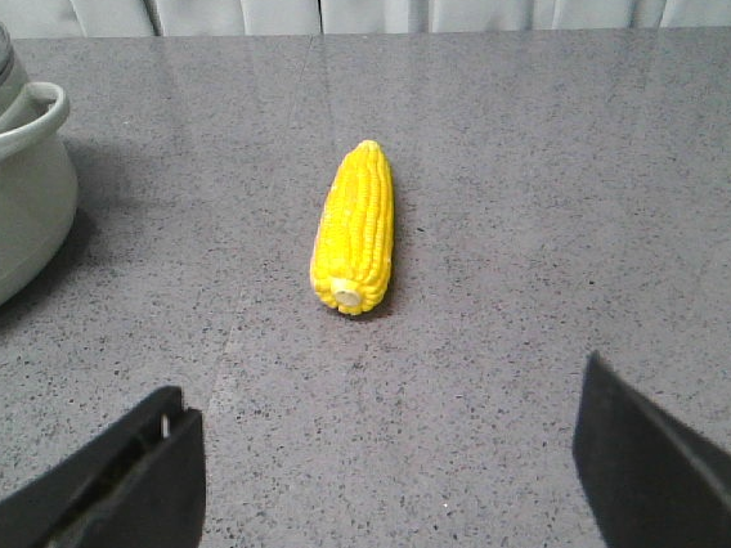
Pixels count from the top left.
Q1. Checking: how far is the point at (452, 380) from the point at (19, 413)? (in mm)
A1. Approx. 251 millimeters

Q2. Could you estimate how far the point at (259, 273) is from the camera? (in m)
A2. Approx. 0.450 meters

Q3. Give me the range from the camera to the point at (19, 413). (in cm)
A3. Approx. 37.4 centimeters

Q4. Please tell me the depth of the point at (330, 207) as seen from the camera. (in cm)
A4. Approx. 43.6 centimeters

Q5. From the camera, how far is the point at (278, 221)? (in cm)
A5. Approx. 49.1 centimeters

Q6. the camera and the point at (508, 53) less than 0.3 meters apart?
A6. No

